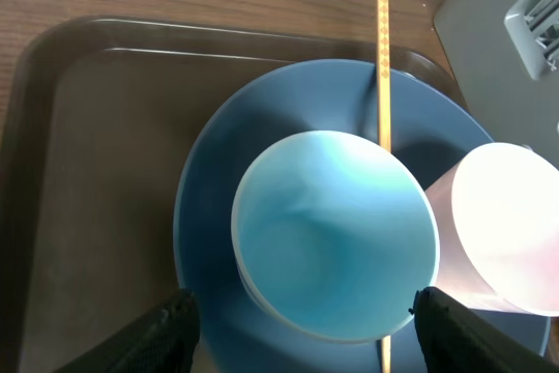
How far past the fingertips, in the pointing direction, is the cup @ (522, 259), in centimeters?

5.8

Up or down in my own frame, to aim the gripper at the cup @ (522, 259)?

down

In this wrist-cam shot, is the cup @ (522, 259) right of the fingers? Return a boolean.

true

